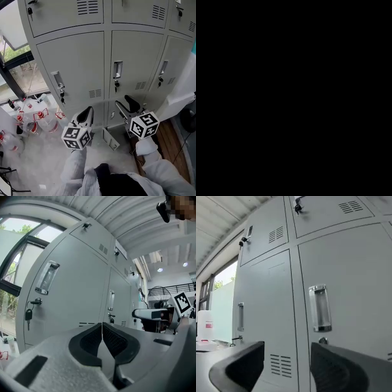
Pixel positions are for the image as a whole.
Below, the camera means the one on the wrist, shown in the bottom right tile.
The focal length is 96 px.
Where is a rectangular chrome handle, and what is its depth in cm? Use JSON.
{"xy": [319, 308], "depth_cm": 21.7}
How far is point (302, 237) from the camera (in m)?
0.279
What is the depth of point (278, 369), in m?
0.233
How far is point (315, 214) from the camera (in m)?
0.274
